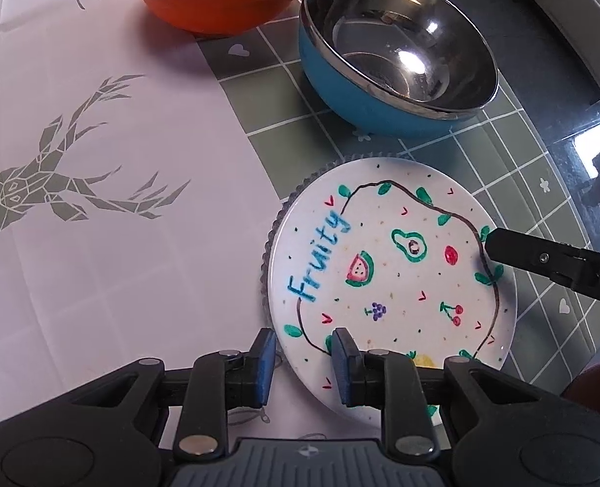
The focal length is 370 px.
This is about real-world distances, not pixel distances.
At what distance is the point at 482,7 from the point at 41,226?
2330mm

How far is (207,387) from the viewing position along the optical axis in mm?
81

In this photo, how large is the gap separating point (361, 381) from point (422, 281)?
10.9 centimetres

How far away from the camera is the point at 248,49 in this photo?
0.788 ft

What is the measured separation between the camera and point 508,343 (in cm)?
18.8

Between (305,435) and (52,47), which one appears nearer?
(305,435)

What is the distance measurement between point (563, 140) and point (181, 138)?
6.402 feet

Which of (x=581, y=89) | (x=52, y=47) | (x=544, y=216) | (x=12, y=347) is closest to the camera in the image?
(x=12, y=347)

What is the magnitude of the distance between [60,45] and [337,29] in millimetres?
208

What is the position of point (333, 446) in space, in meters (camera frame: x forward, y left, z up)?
(0.060, -0.006, -0.037)

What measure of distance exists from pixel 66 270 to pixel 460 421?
19.7 cm

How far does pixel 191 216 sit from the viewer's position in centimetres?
19.9

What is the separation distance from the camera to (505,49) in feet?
5.04

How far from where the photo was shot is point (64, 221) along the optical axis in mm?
181

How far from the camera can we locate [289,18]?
259 millimetres

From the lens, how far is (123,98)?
0.684 ft

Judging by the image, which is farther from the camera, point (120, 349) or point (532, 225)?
point (532, 225)

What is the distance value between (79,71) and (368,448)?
276 millimetres

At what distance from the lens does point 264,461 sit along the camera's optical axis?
56 mm

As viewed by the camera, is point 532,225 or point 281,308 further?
point 532,225

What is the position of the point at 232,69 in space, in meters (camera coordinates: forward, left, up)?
(0.232, 0.047, 0.120)

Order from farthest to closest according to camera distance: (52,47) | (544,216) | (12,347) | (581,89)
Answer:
1. (581,89)
2. (544,216)
3. (52,47)
4. (12,347)

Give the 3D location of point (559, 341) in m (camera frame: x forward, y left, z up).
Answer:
(0.235, -0.208, -0.078)
